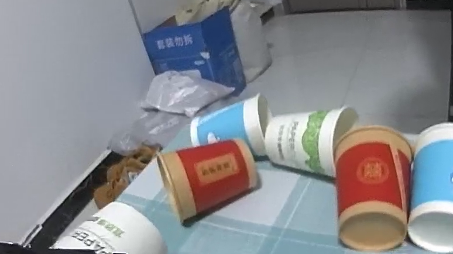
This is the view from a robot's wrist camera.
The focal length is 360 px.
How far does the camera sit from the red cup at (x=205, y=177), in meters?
Around 0.304 m.
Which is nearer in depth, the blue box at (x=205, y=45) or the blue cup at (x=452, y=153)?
the blue cup
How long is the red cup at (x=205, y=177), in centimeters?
It measures roughly 8.2 cm.
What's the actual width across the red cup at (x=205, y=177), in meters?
That'd be about 0.055 m.
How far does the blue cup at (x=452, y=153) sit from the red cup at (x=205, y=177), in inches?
Somewhere around 7.8 in.
